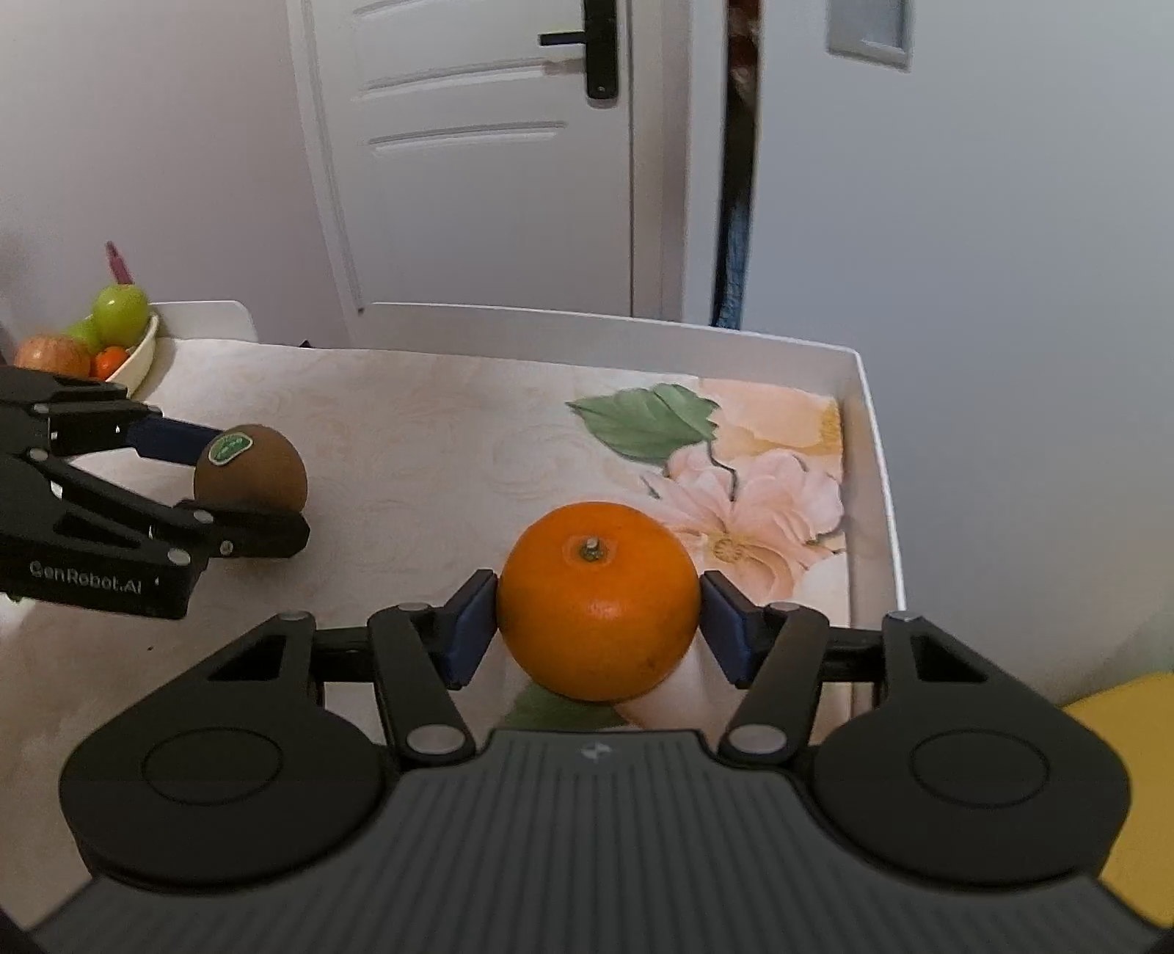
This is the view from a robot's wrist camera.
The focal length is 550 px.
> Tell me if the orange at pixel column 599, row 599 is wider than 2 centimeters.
Yep.
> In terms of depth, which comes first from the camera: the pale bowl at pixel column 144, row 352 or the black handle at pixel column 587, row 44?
The pale bowl.
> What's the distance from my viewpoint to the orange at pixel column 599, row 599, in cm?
11.6 centimeters.
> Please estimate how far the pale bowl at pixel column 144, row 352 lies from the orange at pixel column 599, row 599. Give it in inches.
15.8 inches.
